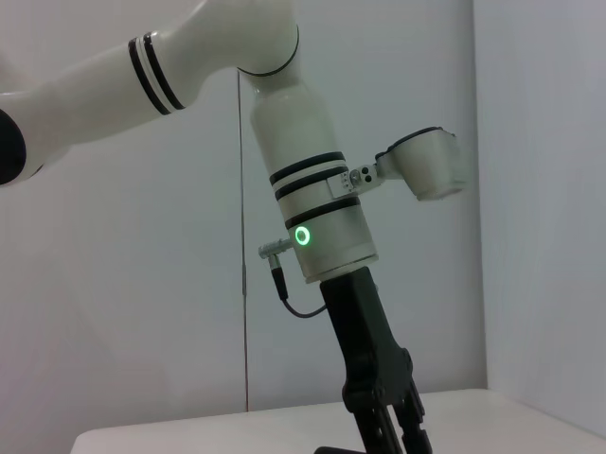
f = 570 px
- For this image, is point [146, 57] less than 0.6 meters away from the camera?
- Yes.
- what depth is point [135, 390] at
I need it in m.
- Approx. 0.778 meters.
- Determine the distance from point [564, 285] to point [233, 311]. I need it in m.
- Approx. 0.433 meters.
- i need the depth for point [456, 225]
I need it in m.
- Approx. 0.876 meters.
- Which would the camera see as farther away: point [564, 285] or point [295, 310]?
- Point [295, 310].
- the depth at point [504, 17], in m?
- Approx. 0.790 meters.
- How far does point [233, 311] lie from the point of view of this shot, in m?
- Approx. 0.806 meters.
